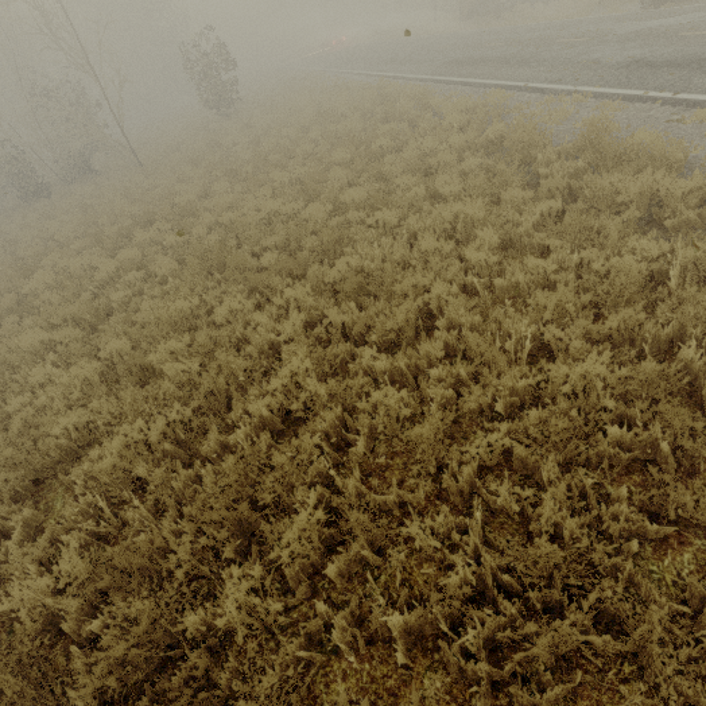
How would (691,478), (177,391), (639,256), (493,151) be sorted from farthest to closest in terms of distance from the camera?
(493,151)
(177,391)
(639,256)
(691,478)

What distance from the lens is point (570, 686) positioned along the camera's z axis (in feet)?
9.07

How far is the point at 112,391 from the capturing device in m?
6.80

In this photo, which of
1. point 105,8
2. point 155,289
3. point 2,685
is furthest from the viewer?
point 105,8

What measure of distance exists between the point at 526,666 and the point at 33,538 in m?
5.26

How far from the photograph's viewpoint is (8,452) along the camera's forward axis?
17.5 feet

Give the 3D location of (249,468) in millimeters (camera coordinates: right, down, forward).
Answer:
(-1047, 1147, 4393)

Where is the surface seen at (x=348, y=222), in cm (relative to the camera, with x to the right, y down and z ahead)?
(-11, -281, 907)

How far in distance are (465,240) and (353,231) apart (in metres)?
2.19

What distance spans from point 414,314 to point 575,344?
186cm

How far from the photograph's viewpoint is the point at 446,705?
2977 millimetres

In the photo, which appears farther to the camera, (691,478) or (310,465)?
(310,465)

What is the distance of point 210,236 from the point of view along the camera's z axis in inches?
374

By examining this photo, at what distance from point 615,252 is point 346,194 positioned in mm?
5514

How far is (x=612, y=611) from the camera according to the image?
294 centimetres

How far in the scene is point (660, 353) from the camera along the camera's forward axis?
15.0 feet

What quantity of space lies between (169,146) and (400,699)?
27.2m

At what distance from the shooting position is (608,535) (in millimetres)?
3428

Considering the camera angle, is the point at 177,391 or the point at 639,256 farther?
the point at 177,391

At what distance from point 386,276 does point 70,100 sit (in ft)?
96.6

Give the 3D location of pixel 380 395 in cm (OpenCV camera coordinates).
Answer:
(27, 42, 445)

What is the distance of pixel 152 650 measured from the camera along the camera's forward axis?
136 inches

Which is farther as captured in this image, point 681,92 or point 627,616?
point 681,92
